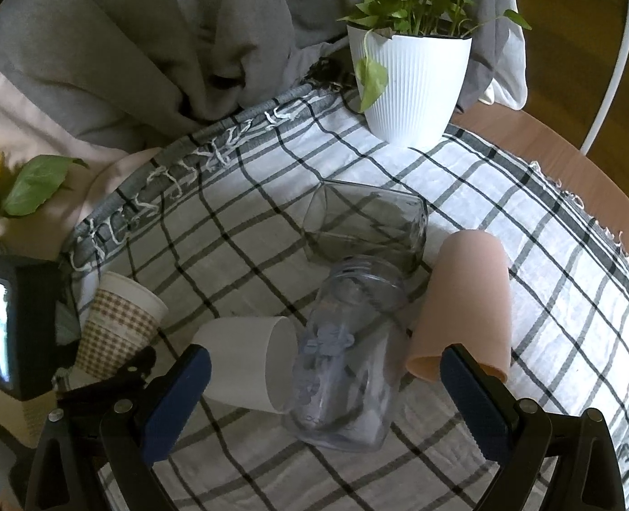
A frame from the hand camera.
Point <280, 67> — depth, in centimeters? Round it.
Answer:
It's 30 cm away.
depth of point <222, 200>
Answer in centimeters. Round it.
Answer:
Maybe 31 cm.
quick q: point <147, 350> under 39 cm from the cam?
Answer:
yes
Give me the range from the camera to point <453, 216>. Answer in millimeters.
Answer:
Point <453, 216> sits about 257 mm away.
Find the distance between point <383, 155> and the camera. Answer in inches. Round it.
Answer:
12 in or so.
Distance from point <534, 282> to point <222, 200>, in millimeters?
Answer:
roughly 350 mm
